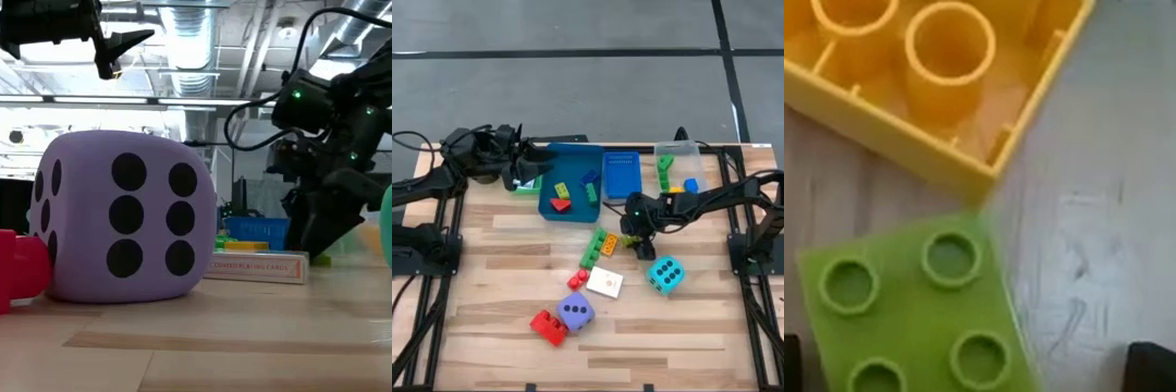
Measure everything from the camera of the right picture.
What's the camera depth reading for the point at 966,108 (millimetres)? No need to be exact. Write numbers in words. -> ninety-three millimetres
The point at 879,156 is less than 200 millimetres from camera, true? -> yes
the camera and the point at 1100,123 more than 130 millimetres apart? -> no
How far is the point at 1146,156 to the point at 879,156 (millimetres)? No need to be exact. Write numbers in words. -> forty-one millimetres
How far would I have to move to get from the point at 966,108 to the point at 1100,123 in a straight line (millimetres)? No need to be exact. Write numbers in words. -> twenty-four millimetres
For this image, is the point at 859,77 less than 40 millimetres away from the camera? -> no
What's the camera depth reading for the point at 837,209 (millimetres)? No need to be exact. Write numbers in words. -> ninety-nine millimetres
